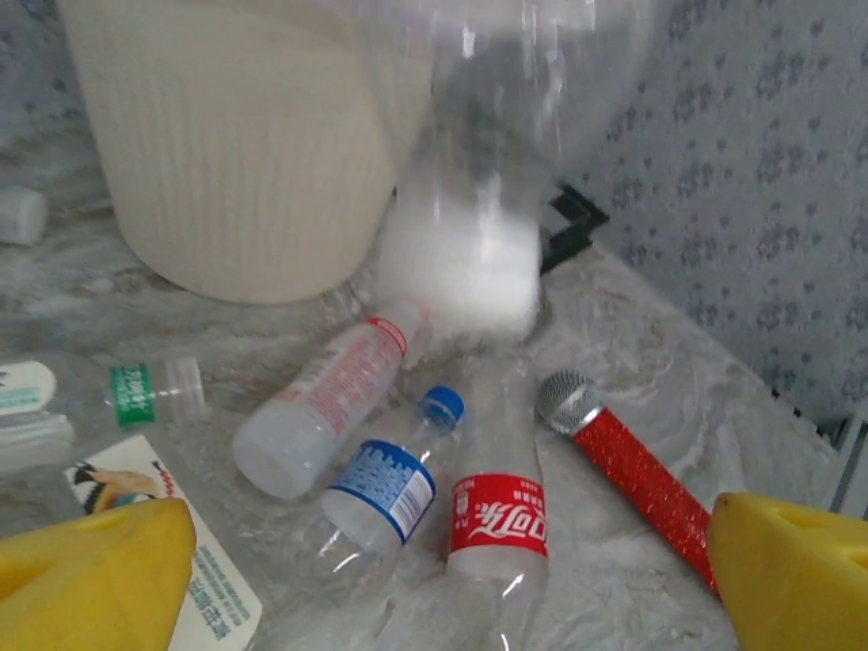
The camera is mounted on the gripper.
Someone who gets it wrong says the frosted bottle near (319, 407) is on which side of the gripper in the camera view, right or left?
right
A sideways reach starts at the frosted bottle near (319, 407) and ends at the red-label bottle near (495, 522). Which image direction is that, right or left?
right
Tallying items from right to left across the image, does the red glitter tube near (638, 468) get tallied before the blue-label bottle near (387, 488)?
yes
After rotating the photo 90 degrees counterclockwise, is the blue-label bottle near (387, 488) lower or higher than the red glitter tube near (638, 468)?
lower
